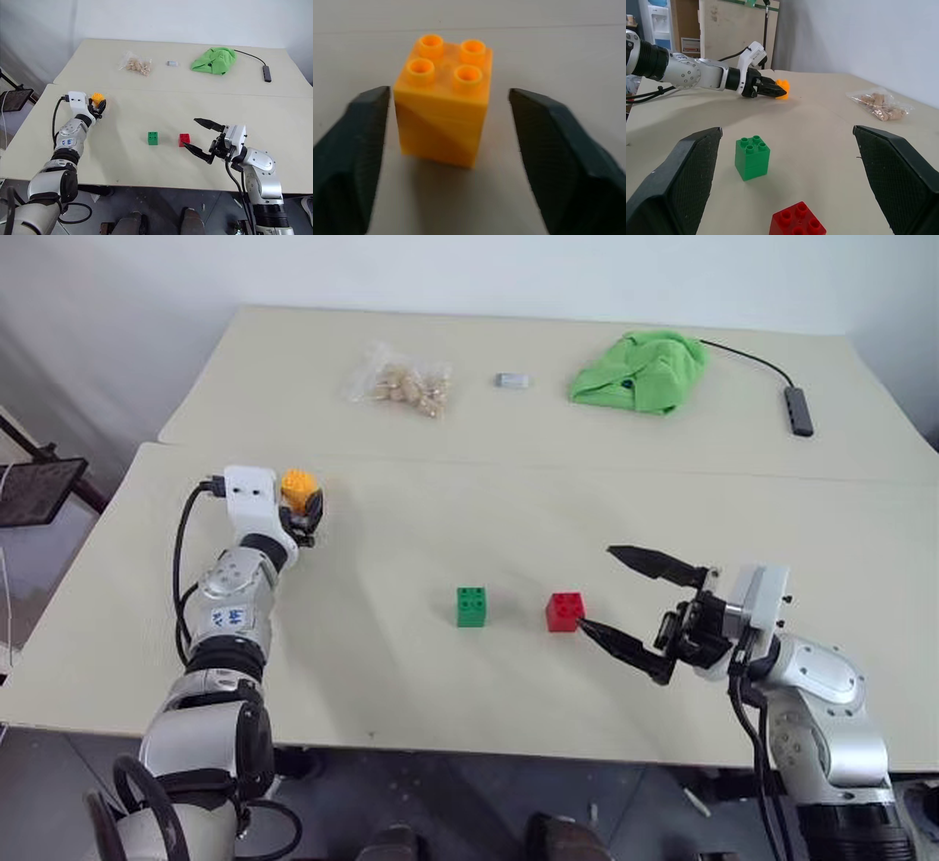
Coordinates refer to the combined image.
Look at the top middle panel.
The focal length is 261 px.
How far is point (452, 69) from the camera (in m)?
0.097
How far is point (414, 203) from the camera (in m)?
0.096
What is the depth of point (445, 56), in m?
0.103
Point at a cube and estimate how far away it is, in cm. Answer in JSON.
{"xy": [443, 106], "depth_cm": 9.0}
